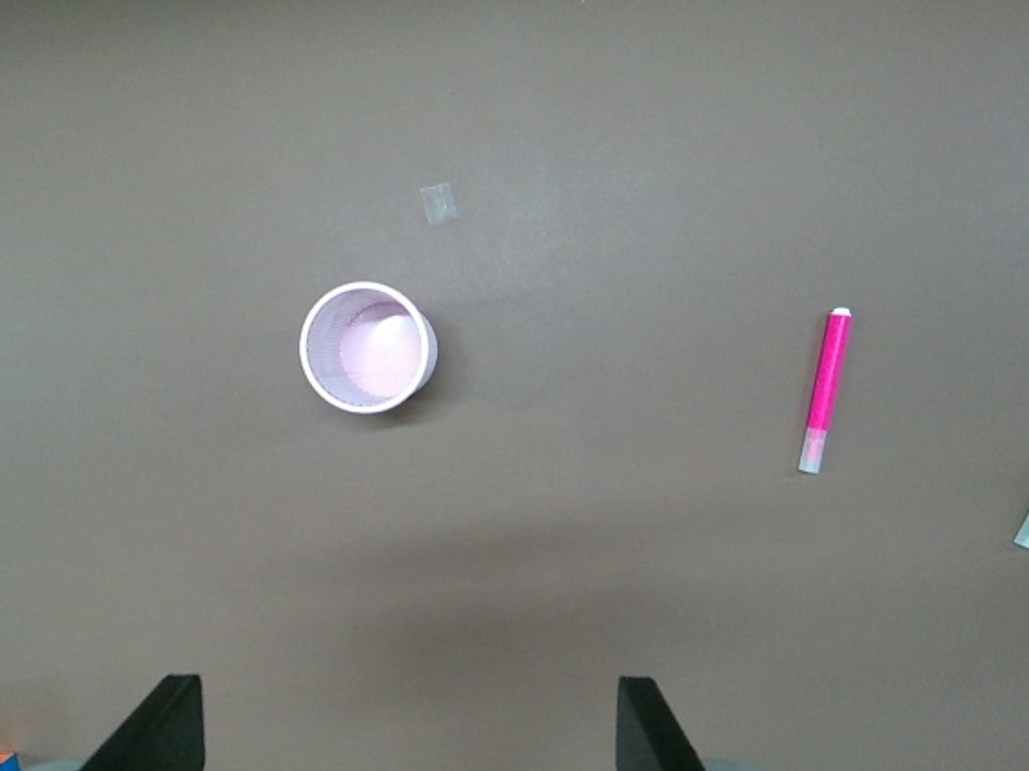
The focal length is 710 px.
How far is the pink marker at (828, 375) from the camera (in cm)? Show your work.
Physical size ≈ 13.2 cm
Opposite edges: (810, 473), (841, 307)
Size in pixels = √((841 − 810)² + (473 − 307)²) = 169 px
Depth = focal length × physical size ÷ size in pixels = 710 × 13.2 ÷ 169 = 55.5 cm
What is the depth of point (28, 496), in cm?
60.5
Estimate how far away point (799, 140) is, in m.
0.539
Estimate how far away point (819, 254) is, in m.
0.546
